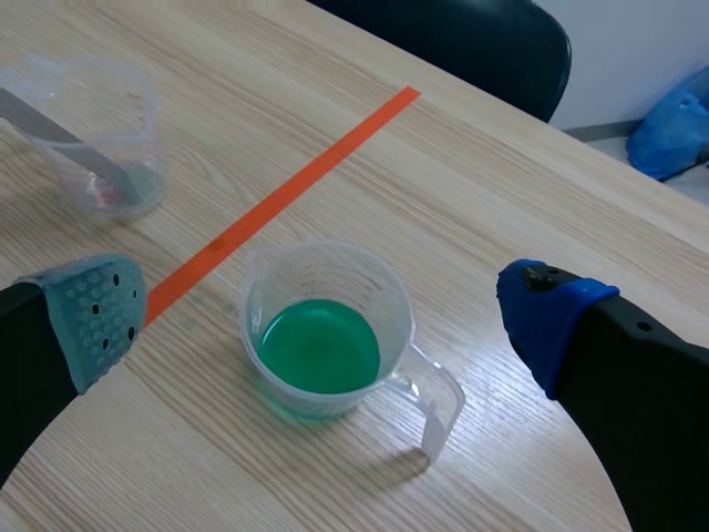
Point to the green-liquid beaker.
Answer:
[329,346]

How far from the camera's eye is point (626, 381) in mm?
74

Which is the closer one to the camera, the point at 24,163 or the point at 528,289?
the point at 528,289

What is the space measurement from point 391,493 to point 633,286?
0.289 m

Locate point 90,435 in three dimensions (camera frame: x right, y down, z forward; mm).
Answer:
(-163, 104, 258)

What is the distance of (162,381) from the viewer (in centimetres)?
28.2

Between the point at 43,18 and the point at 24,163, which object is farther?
the point at 43,18

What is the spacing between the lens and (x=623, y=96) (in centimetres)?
156.4

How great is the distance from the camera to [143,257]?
33.0 centimetres

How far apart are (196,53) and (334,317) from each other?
37.1cm

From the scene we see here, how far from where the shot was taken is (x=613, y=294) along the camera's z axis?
85 millimetres

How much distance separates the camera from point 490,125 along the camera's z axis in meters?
0.492

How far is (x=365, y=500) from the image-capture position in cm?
26.1

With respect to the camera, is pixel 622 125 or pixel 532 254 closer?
pixel 532 254

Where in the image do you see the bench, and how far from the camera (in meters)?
(532, 166), 0.464 meters

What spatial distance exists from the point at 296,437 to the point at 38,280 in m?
0.223

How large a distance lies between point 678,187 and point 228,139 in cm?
188.5

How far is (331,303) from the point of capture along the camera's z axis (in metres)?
0.297

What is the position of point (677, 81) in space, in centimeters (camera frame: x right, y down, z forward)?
(117.1, -67.4, 158.1)
